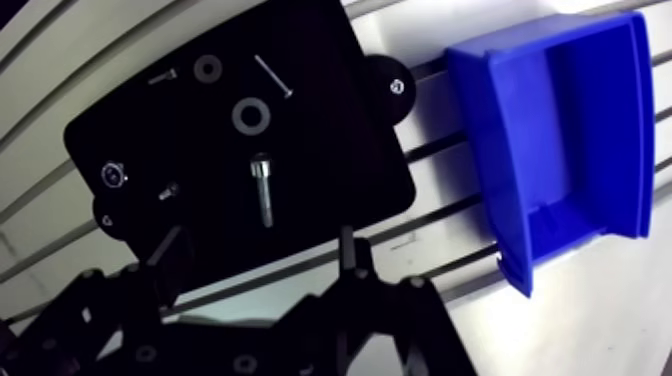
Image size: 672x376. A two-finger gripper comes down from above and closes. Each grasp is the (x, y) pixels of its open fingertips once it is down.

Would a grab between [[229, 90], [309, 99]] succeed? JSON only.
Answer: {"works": false, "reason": "misses"}

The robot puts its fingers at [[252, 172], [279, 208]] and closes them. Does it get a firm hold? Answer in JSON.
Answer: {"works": false, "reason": "too_narrow"}

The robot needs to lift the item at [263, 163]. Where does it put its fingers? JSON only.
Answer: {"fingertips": [[243, 192], [289, 189]]}

